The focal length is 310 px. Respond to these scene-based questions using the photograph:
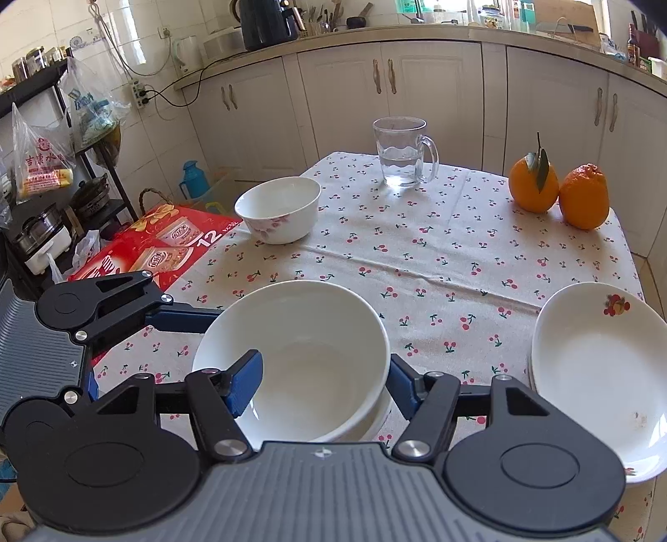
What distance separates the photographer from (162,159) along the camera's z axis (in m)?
1.512

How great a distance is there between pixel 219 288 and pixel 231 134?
151.2 cm

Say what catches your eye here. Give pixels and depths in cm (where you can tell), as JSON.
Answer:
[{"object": "smaller flowered bowl", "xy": [278, 209]}, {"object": "red carton", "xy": [167, 246], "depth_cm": 50.2}]

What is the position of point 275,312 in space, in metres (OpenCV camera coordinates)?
(-0.027, 0.015, 0.175)

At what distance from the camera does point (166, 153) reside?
4.999 ft

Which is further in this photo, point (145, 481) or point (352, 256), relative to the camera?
point (352, 256)

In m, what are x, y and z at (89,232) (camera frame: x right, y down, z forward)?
(-0.832, -0.195, 0.866)

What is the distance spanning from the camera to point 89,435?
0.159 ft

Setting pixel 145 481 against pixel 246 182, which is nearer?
pixel 145 481

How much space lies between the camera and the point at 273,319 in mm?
175

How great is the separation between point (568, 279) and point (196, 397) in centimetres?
36.3

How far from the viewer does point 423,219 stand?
0.379 m

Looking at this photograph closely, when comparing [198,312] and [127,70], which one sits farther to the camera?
[127,70]

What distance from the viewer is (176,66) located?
1.314 meters

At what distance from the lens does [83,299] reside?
0.479 feet

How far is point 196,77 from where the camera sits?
4.259ft

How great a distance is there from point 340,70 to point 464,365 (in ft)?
3.979

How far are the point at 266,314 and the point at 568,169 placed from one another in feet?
3.918
